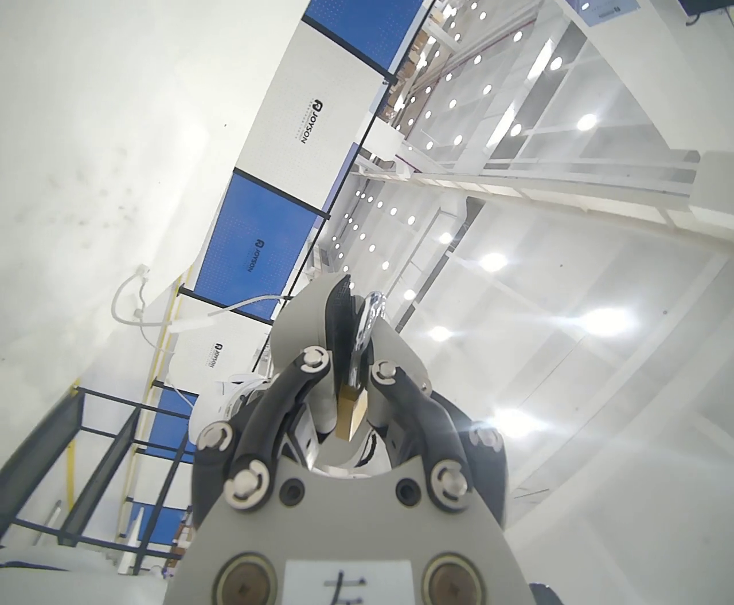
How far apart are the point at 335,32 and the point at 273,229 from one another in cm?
180.1

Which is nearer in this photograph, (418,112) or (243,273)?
(243,273)

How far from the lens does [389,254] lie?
24.326 ft

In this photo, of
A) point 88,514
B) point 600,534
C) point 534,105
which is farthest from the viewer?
point 534,105

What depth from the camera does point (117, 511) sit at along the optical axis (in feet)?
11.123

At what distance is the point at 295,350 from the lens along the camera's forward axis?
10.7 centimetres

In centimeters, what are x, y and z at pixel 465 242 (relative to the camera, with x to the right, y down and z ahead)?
(223.3, -123.4, 559.4)

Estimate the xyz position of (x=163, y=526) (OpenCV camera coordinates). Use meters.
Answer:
(-2.829, 3.277, 3.718)

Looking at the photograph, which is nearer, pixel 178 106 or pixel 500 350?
pixel 178 106

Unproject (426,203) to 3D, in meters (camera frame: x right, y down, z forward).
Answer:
(1.722, -2.446, 6.729)

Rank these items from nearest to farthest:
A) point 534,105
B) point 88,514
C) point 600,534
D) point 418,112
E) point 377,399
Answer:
point 377,399 → point 88,514 → point 600,534 → point 534,105 → point 418,112

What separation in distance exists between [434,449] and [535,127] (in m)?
6.221

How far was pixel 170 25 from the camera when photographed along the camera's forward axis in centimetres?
14.9

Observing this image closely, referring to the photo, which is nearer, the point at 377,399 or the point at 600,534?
the point at 377,399

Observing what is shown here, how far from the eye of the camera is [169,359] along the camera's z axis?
3412 millimetres

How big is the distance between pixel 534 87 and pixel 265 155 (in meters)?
5.167

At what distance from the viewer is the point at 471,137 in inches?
215.64

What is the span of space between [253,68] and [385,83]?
273.3 cm

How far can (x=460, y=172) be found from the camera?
556.9 centimetres

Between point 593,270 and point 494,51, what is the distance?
5.275m

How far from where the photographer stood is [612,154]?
351.4 centimetres

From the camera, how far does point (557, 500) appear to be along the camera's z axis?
11.919 feet

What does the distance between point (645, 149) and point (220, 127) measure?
5.093 meters
